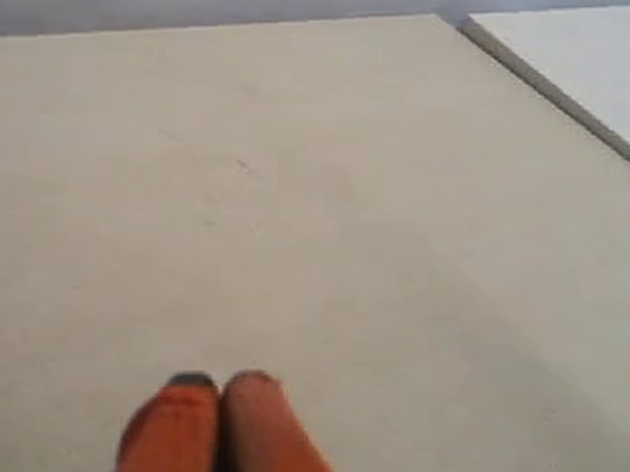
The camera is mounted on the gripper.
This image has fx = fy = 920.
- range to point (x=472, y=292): 68.0cm
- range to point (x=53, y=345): 48.6cm
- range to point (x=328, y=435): 51.9cm
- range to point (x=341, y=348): 57.8cm
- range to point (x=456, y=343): 62.6cm
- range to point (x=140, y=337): 51.7cm
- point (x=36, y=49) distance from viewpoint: 69.9cm
